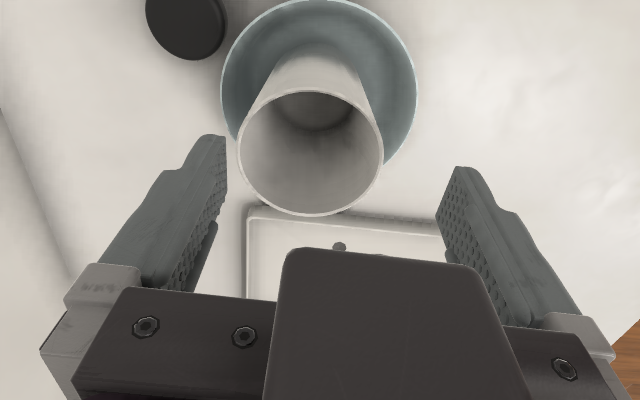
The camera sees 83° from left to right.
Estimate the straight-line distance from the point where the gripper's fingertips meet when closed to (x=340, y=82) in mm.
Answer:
55

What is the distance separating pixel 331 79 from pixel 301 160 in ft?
0.26

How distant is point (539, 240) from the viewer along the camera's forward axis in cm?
36.8

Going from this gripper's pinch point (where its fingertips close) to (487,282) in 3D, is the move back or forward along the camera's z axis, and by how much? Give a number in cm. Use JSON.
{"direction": "back", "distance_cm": 4.2}

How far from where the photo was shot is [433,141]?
30.4 centimetres

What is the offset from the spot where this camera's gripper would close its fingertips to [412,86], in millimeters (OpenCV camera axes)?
(52, -63, 75)

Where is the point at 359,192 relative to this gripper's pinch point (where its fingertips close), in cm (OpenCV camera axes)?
(1.5, 0.5, 4.5)

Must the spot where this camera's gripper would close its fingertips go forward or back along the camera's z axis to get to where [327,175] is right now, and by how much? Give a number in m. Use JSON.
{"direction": "forward", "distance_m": 0.078}

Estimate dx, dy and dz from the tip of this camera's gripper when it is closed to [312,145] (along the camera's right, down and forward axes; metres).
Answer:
(-0.013, -0.031, 0.109)

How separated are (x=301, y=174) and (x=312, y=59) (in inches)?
2.78

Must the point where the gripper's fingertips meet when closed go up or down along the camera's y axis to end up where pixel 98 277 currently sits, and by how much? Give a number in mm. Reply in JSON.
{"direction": "down", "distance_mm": 27}

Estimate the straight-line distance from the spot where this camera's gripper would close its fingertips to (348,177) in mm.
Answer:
65

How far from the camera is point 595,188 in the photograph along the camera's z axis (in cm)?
33.0

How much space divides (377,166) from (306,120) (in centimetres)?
10.5

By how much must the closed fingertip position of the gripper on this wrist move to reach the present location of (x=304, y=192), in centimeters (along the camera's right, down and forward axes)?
(-1.7, 0.5, 6.6)

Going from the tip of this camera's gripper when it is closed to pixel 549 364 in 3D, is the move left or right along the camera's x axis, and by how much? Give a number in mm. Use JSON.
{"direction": "right", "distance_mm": 37}

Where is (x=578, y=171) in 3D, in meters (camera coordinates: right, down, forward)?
(0.227, -0.025, 0.319)

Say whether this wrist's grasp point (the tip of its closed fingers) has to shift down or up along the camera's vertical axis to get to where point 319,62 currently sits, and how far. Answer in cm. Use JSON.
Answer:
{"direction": "up", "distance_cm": 6.8}

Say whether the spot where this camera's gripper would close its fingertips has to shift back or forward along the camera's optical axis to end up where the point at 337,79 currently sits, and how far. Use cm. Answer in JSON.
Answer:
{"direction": "forward", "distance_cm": 2.6}

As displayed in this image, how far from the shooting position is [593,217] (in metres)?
0.35
